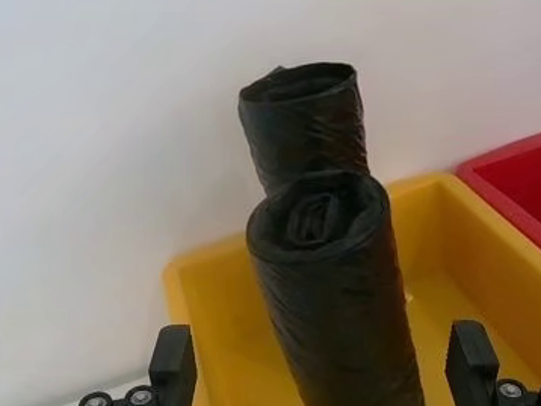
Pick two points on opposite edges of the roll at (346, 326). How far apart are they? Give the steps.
Real span ≈ 4.1 cm
Edge pixels: (278, 339), (405, 316)
Span in the image = √((405 − 278)² + (339 − 316)²) = 129 px
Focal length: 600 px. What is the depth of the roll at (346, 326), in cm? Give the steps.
Depth = focal length × real span / span in the image = 600 × 4.1 / 129 = 19.1 cm
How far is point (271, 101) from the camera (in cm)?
23.3
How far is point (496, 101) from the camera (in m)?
0.36
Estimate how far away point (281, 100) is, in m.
0.26
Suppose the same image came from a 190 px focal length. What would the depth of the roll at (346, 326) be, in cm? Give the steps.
Depth = focal length × real span / span in the image = 190 × 4.1 / 129 = 6.0 cm
